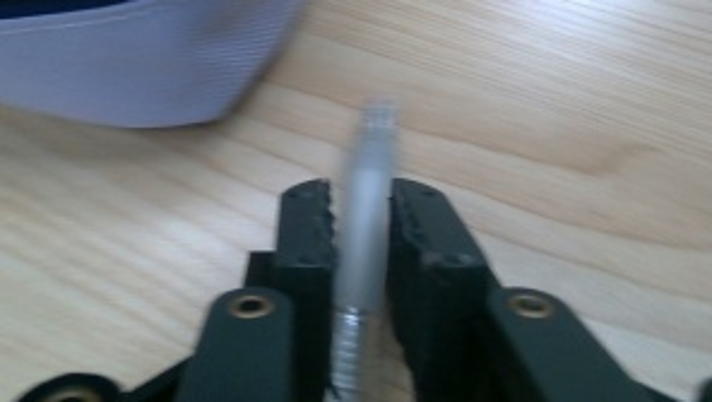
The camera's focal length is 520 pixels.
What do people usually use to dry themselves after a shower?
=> A towel
How far into the scene is the pencil case at (70, 13), counting from the camera? Reply in plain English.
=> 3.4 inches.
i need the depth for the point at (499, 164)
Reply in plain English.
=> The point at (499, 164) sits about 5.0 inches away.
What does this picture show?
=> Two dark gripper jaws are on either side of a silvery pen on a pale wood-grained surface, with part of a greyish-purple fabric item at the top left.
Say which is more distant from the camera: the point at (542, 330) or the silvery pen at (362, 229). Reply in plain English.
=> The silvery pen at (362, 229) is the more distant one.
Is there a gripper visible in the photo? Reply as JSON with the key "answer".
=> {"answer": "yes"}
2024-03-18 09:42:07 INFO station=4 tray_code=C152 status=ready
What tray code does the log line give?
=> The tray code is C152.
If you stretched a string from the silvery pen at (362, 229) straight to the pencil case at (70, 13), how long would it be? Reply in plain English.
=> About 2.5 inches apart.
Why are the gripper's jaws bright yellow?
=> The jaws aren't yellow; they are black.
